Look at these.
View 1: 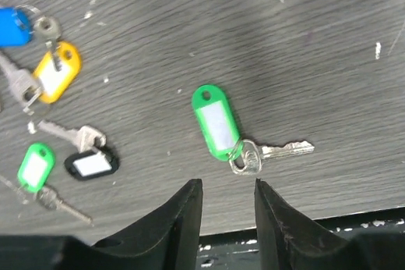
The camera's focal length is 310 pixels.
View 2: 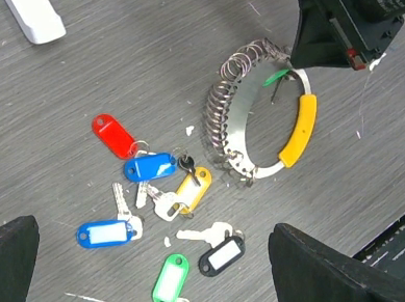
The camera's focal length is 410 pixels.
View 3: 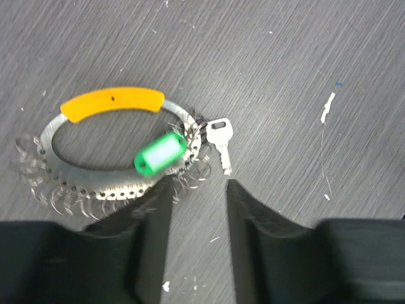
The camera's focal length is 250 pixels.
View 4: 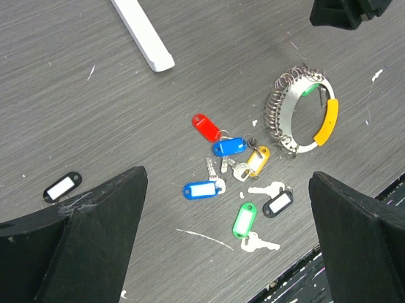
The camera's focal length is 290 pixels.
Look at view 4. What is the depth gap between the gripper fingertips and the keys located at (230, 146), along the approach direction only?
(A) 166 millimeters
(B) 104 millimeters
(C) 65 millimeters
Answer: (A)
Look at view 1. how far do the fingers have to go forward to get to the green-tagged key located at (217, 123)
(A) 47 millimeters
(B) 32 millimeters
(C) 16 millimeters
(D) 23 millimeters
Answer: (A)
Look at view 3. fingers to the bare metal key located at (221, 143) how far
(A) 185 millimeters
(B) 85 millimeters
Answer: (B)
